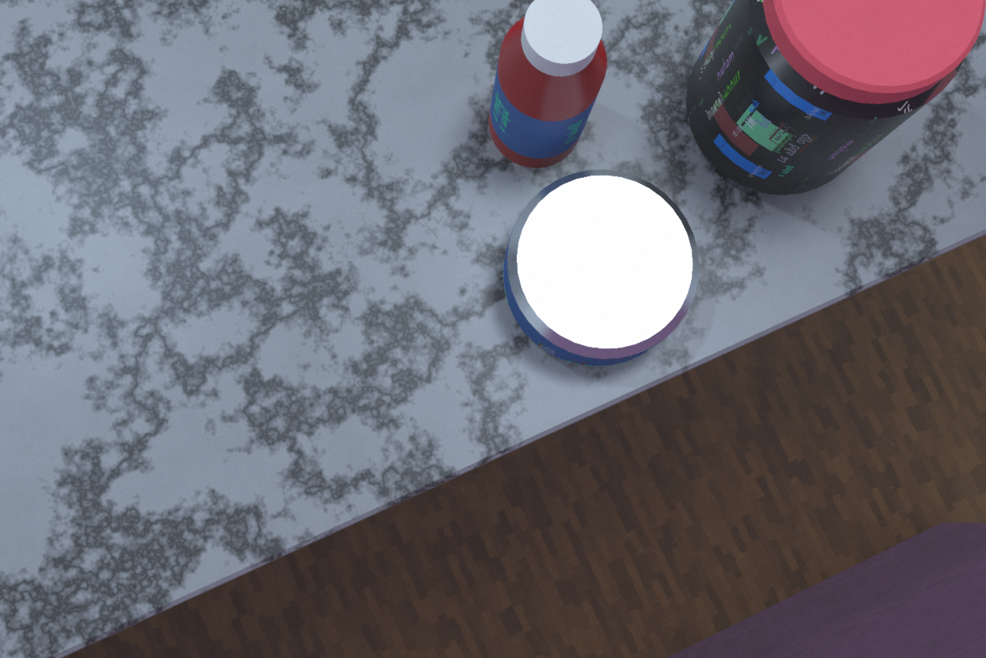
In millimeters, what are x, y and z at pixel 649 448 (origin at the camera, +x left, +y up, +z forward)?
(-177, -135, 1301)

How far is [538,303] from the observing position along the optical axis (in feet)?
1.626

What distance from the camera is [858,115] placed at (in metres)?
0.435

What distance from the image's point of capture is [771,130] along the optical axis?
47.3 centimetres

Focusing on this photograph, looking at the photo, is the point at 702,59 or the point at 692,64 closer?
the point at 702,59

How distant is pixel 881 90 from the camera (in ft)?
1.373

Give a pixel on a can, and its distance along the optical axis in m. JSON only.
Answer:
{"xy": [600, 267], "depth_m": 0.500}

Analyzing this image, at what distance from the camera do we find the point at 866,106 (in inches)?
17.05

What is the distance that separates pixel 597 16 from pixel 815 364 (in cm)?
96.4

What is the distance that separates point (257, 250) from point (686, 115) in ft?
0.698

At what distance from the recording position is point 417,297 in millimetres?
528

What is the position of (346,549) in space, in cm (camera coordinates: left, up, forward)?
(16.1, -24.3, 126.3)

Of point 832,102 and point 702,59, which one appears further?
point 702,59

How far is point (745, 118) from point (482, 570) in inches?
34.30

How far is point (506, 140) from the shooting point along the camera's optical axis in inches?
20.49

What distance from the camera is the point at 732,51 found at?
1.528 ft

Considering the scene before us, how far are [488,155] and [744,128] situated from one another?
12.1cm

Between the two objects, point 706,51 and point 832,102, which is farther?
point 706,51
